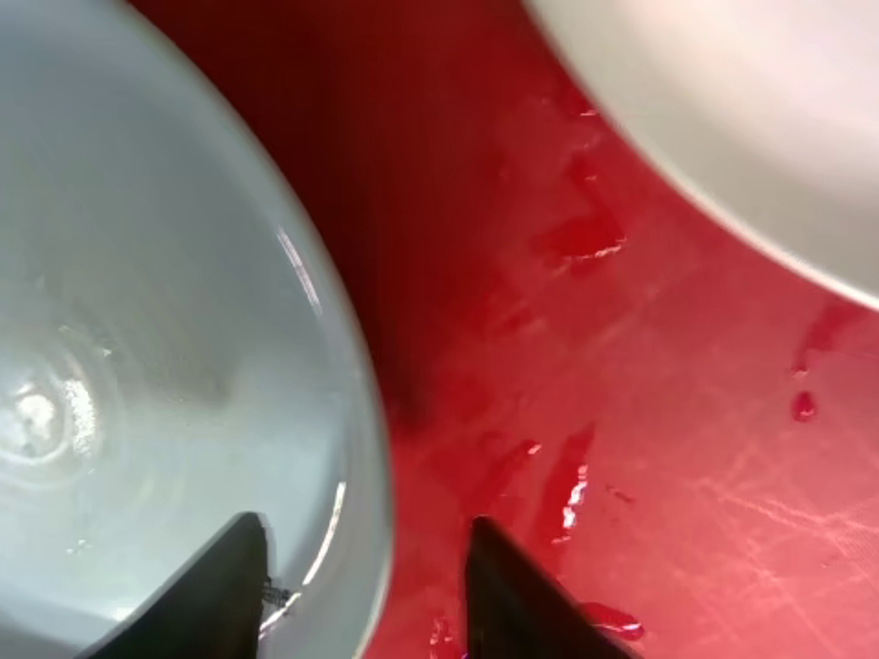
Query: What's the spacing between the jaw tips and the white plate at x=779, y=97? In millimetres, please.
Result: 88
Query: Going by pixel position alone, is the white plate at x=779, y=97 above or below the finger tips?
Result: above
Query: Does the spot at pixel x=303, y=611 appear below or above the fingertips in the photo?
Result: below
